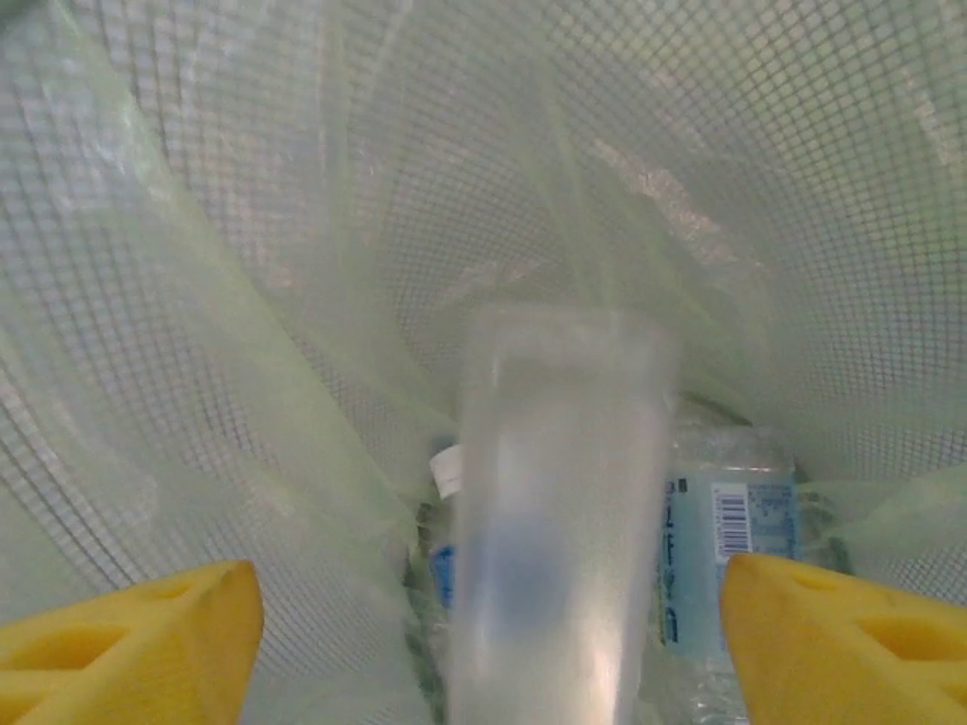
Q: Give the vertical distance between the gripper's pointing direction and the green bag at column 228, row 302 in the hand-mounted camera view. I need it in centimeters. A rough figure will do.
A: Move 3 centimeters up.
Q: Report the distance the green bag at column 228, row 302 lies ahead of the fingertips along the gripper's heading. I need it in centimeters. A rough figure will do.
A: That'd be 5 centimeters.
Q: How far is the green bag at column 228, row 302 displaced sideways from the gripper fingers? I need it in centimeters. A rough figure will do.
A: Looks like 6 centimeters left.
